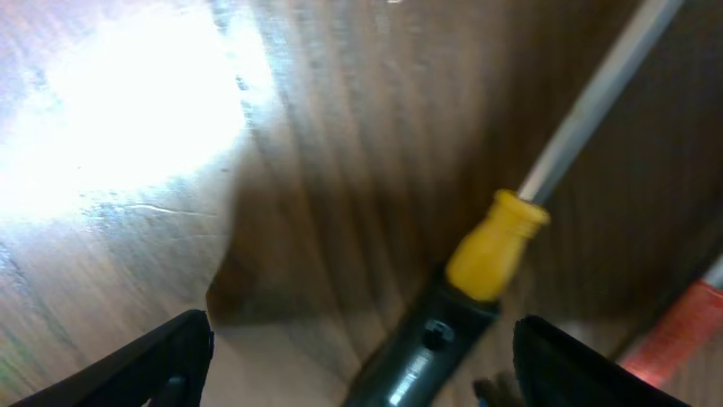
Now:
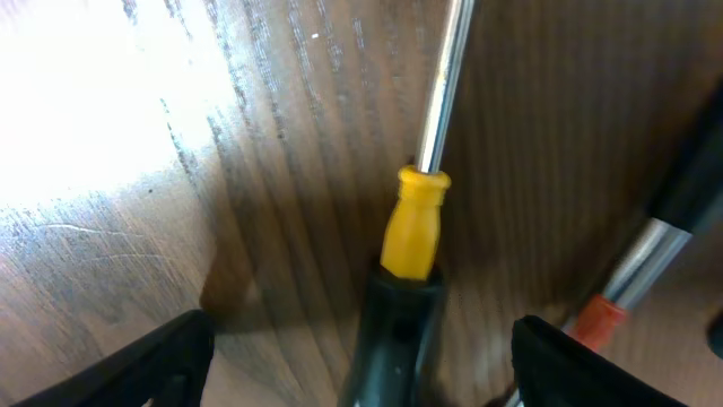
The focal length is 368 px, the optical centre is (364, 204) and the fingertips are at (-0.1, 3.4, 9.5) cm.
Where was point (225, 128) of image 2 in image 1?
[299, 103]
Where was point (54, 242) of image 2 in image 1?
[136, 223]
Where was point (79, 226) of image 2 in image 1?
[159, 207]
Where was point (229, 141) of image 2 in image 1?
[303, 118]
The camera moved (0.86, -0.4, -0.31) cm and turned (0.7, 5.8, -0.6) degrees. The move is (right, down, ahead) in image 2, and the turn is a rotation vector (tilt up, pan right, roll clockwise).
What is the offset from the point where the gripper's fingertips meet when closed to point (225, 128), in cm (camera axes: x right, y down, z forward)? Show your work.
Same point in image 1: (299, 103)
Lens distortion: small
Without the rotation = (299, 103) rotated by (-0.7, -5.8, 0.6) degrees = (261, 105)
Parallax in x = 261 - 225 = 36 px
Pixels from centre = 261 - 364 = -103 px
Depth = (focal length * move right - pixels from centre * move ahead) / parallax = (368 * 0.86 - (-103) * (-0.31)) / 36 = (316.48 - 31.93) / 36 = 284.55 / 36 = 7.9 cm
Right of the camera = (x - centre x) * depth / focal length = (225 - 364) * 7.9 / 368 = -3.0 cm
Down from the camera = (y - centre y) * depth / focal length = (128 - 204) * 7.9 / 368 = -1.6 cm
From the fingertips = (right, down, depth) - fingertips = (-3.0, -1.6, 7.9) - (-0.1, 3.4, 9.5) = (-2.9, -5.0, -1.6) cm
Is that point where the fingertips would close? no
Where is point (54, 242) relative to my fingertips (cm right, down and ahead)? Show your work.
Same point in image 1: (136, 223)
Lens distortion: small
Without the rotation = (136, 223) rotated by (-0.7, -5.8, 0.6) degrees = (80, 226)
Parallax in x = 80 - 54 = 26 px
Pixels from centre = 80 - 364 = -284 px
Depth = (focal length * move right - pixels from centre * move ahead) / parallax = (368 * 0.86 - (-284) * (-0.31)) / 26 = (316.48 - 88.04) / 26 = 228.44 / 26 = 8.8 cm
Right of the camera = (x - centre x) * depth / focal length = (54 - 364) * 8.8 / 368 = -7.4 cm
Down from the camera = (y - centre y) * depth / focal length = (242 - 204) * 8.8 / 368 = 0.9 cm
From the fingertips = (right, down, depth) - fingertips = (-7.4, 0.9, 8.8) - (-0.1, 3.4, 9.5) = (-7.3, -2.5, -0.7) cm
Is that point where the fingertips would close? no
